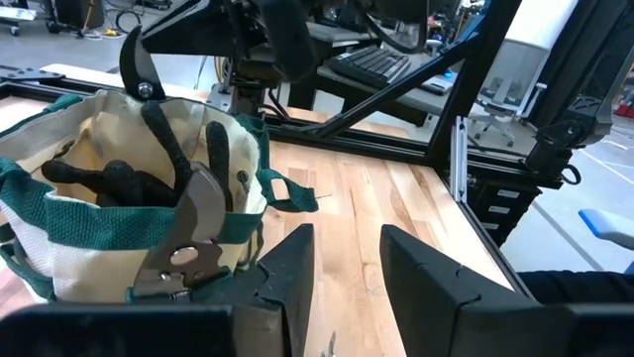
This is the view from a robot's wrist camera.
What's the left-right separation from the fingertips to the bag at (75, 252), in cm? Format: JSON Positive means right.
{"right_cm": -11.5}
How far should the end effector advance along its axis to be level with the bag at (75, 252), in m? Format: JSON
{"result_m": 0.021}
